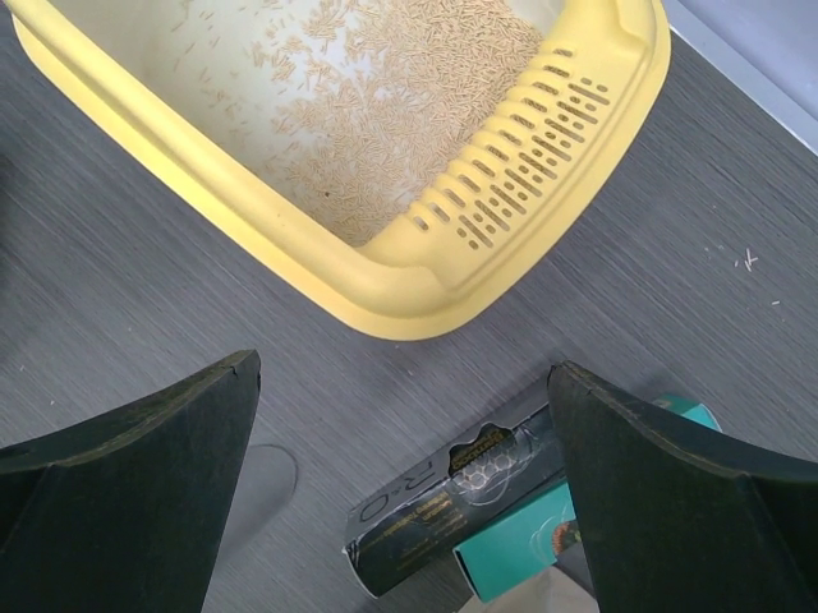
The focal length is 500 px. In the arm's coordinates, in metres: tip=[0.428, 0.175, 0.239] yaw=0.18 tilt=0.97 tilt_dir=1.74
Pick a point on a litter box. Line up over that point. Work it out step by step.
Litter box: at (148, 67)
Where the gripper would land: (403, 360)
Gap right in the picture: about -0.198 m
Gap up in the picture: about 0.224 m
Picture right, in the arm's axes = (cos(yaw), sin(yaw)) = (cos(0.18), sin(0.18)) = (0.984, 0.179)
Picture up, in the arm's axes = (-sin(yaw), cos(yaw)) = (-0.179, 0.984)
Move = gap right * picture right + gap up * picture up = -0.198 * (0.984, 0.179) + 0.224 * (-0.179, 0.984) = (-0.235, 0.185) m
New position = tip + move = (0.428, 0.175) + (-0.235, 0.185) = (0.193, 0.360) m
Distance to move = sqrt((-0.235)^2 + 0.185^2) = 0.299 m
Lined up to begin with (within 0.02 m)? 0.299 >= 0.02, so no
